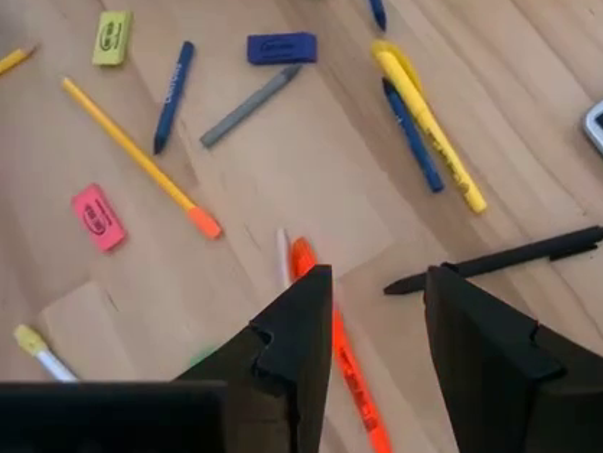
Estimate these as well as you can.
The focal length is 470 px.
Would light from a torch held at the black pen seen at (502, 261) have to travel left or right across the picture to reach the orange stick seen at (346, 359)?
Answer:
Left
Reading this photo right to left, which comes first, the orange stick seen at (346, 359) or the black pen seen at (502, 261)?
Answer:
The black pen
